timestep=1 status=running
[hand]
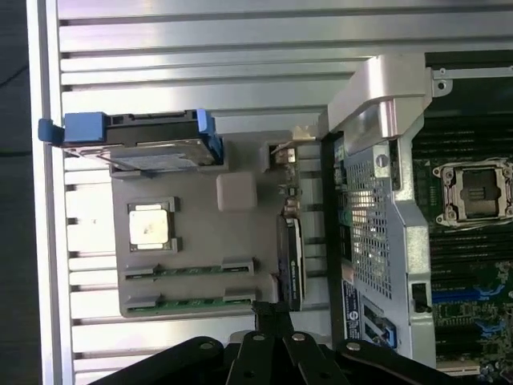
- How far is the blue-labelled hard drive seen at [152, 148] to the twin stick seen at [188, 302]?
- 7.9 inches
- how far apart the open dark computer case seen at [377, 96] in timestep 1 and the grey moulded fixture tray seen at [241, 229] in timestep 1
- 8.3 inches
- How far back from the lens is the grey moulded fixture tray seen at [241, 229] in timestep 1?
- 14.5 inches
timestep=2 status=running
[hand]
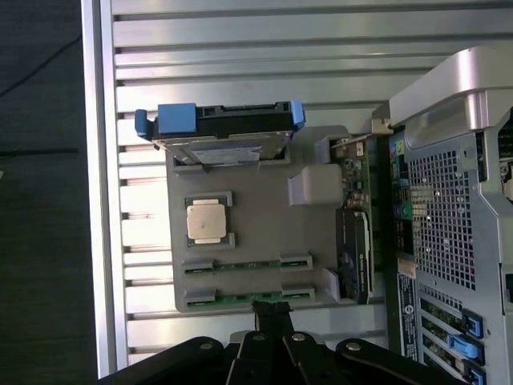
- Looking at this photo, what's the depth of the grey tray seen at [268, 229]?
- 14.5 inches
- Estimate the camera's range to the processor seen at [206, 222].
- 14.0 inches
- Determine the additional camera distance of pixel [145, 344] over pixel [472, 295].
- 5.1 inches
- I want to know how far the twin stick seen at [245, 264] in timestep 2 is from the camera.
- 14.3 inches
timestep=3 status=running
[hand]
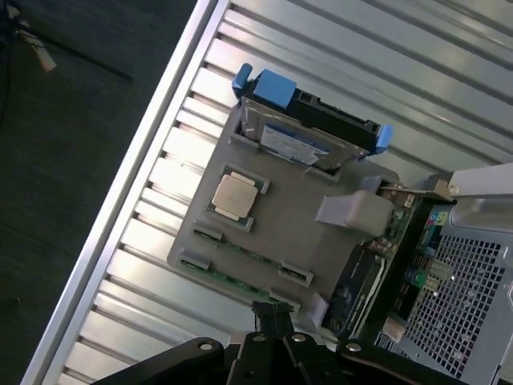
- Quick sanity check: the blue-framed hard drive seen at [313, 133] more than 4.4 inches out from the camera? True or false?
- true
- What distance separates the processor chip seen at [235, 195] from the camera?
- 14.0 inches
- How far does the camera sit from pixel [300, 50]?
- 15.2 inches
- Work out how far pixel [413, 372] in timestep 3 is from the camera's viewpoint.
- 3.4 inches
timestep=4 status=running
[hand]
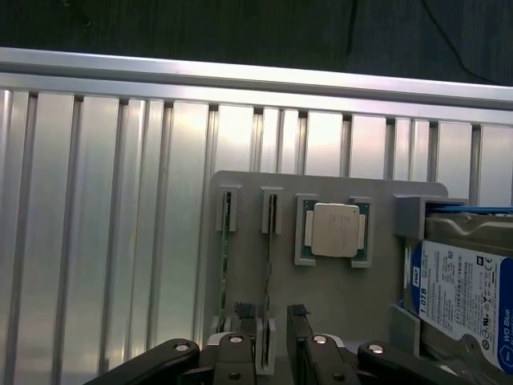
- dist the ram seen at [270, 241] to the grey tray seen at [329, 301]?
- 3.1 inches
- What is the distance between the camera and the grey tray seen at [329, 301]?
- 10.5 inches
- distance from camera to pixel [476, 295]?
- 7.2 inches
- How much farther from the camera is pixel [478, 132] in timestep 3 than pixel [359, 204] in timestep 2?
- 3.0 inches
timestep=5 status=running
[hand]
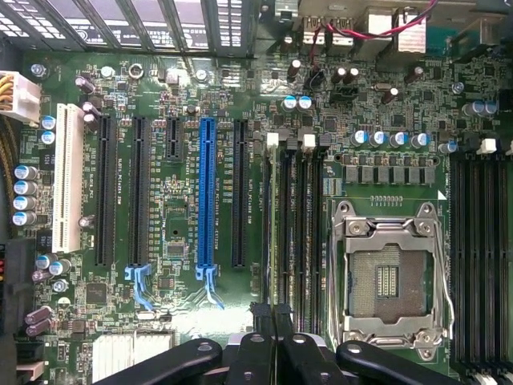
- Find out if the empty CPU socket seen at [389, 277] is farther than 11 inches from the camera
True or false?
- false
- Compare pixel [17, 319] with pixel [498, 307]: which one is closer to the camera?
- pixel [17, 319]
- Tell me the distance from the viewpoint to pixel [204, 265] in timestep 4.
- 10.8 inches
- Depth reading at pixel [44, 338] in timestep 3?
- 14.4 inches
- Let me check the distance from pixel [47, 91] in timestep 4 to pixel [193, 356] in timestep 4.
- 11.1 inches
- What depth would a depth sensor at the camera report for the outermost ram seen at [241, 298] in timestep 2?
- 14.0 inches
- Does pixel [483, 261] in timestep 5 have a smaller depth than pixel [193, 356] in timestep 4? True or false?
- false
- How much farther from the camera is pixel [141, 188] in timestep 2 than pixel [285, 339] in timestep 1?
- 10.4 inches
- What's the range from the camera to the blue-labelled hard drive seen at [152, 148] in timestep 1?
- 9.3 inches
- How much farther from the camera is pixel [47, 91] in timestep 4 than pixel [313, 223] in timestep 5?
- 3.0 inches
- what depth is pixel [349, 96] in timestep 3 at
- 15.2 inches
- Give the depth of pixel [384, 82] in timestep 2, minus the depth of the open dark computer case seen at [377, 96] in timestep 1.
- 6.6 inches
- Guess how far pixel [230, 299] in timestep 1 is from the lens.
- 13.8 inches
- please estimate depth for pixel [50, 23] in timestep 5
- 6.6 inches
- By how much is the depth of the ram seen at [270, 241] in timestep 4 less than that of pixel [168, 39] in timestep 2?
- 5.4 inches
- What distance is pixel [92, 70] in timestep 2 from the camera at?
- 14.8 inches
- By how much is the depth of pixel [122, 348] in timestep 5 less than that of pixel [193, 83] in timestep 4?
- 3.9 inches
